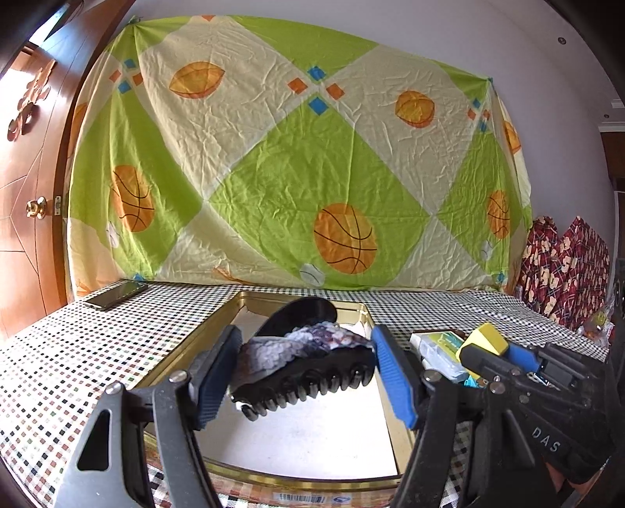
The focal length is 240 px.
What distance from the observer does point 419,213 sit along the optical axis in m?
0.541

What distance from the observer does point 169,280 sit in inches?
19.35

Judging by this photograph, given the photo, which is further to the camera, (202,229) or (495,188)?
(495,188)

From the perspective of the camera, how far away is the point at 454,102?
0.494 m

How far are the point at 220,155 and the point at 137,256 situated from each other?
304 millimetres

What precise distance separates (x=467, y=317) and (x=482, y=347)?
400 millimetres

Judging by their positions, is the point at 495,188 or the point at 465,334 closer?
the point at 465,334

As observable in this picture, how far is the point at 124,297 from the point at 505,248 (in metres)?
1.063

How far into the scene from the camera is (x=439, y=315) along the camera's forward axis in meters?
0.444

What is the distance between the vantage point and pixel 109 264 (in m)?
0.471

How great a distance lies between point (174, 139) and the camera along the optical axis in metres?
0.425

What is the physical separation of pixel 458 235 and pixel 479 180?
199 mm

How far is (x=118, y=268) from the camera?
0.475m

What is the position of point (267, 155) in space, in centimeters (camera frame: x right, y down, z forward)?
(-8.0, -23.8, 46.4)

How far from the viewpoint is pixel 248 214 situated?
494mm

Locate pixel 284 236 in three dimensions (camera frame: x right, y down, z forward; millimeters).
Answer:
(-45, -67, 514)

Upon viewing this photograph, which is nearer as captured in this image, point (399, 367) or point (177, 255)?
point (399, 367)

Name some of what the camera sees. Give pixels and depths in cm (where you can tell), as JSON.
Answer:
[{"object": "gold tin", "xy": [219, 324]}, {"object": "black hairbrush", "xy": [308, 375], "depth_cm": 9.7}]
